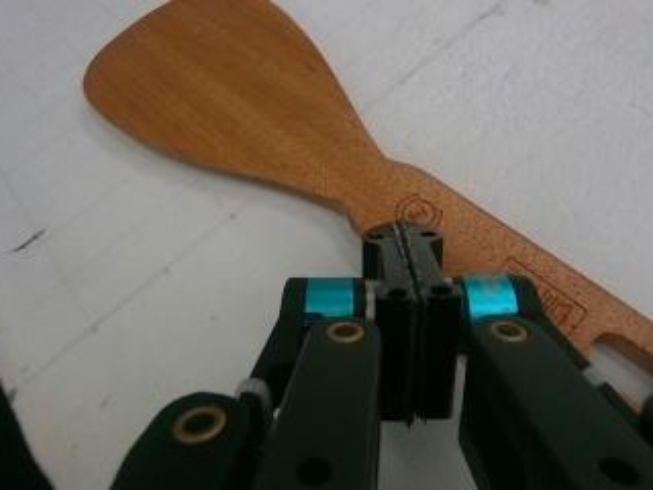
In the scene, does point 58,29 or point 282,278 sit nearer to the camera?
point 282,278

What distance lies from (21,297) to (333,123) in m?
0.104

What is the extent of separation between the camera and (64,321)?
126 mm

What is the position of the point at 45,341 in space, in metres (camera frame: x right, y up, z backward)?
(-0.075, -0.026, -0.124)

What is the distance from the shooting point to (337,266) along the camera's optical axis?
116 mm

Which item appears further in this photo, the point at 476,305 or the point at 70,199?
the point at 70,199

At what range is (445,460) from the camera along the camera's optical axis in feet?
0.286

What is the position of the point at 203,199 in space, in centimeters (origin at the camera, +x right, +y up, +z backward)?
(-3.7, 1.4, -13.8)

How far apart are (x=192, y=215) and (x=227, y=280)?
0.088ft

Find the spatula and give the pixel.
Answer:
(237, 111)

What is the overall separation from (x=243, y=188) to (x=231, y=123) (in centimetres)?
2.4

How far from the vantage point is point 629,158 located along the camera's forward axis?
0.114 metres

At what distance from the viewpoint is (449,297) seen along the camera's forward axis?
0.234 feet

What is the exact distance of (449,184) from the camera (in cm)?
12.0

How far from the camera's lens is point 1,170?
164mm

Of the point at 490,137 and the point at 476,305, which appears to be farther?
the point at 490,137

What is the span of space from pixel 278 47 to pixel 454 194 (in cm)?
9.1

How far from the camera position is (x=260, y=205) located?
0.132 metres
